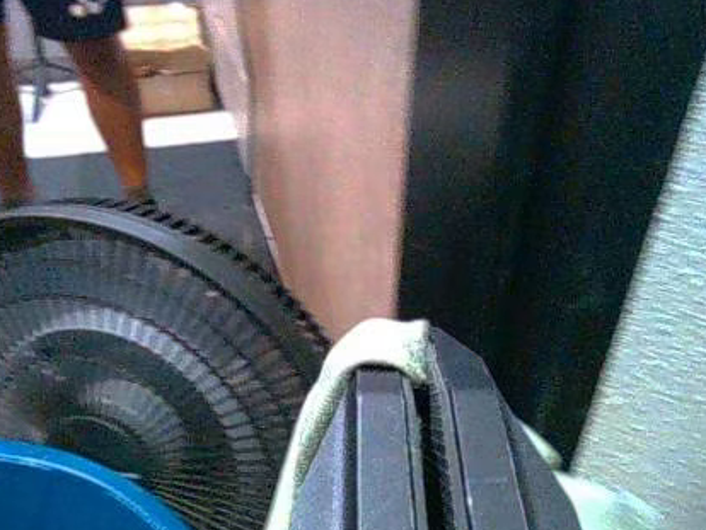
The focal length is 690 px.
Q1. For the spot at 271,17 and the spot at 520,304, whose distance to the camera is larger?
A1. Farther: the spot at 271,17

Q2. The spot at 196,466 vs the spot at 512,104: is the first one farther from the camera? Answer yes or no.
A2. Yes.

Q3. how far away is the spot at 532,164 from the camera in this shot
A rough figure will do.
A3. 237 mm.

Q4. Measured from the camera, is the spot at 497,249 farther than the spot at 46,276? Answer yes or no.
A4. No.

